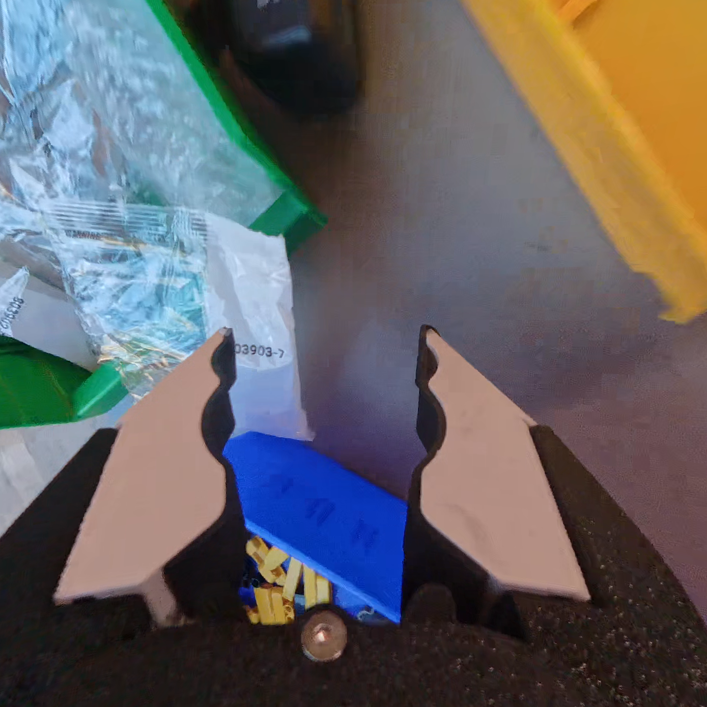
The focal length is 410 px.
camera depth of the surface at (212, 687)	4.4 centimetres
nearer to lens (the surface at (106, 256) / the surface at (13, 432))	The surface at (106, 256)
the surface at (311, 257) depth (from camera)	24.4 centimetres
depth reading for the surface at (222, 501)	7.2 centimetres
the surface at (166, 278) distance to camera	19.9 centimetres
